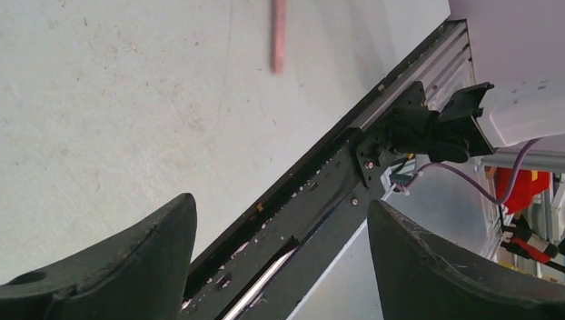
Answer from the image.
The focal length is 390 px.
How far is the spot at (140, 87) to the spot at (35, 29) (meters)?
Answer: 0.081 m
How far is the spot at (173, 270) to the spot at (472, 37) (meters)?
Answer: 0.784 m
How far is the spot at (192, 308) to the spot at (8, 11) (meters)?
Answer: 0.282 m
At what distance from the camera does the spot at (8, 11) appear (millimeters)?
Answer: 254 mm
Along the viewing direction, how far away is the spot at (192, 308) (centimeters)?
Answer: 37.1 cm
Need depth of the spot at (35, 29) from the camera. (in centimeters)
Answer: 26.5 cm
